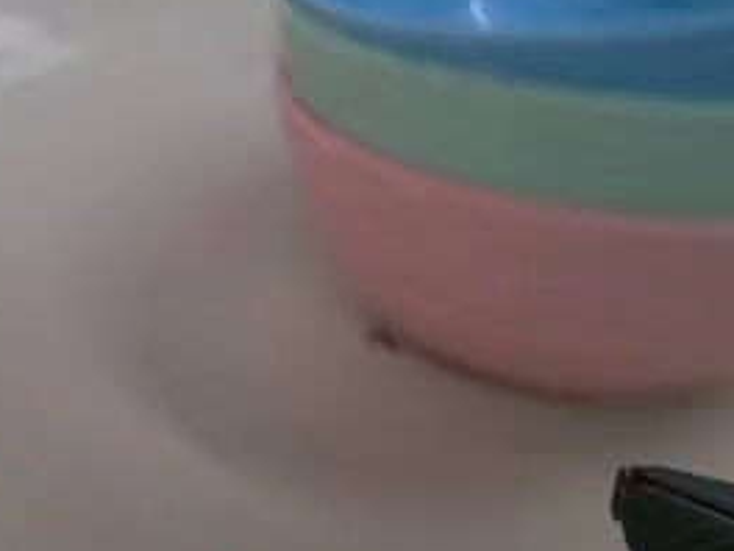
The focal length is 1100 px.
I'm wondering how far the pink bowl seen at (604, 285) is from the point at (512, 452). Measure in centimetres. A rough figure will do. 4 cm.
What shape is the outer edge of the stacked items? Rounded and curved.
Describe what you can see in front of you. I see a stack of rounded, bowl-like items in blue, green and pink, resting on a pale, plain surface. There is a small dark speck by the base of the stack, and a dark gripper tip shows in the bottom right corner. The picture is blurry, and the stack is cut off at the top and right.
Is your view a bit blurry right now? Yes, it's blurry.
the point at (98, 48) vs the point at (15, 480), which is further away The point at (98, 48).
The pink bowl seen at (604, 285) closer than 10 cm to the lens? (Y/N) N.
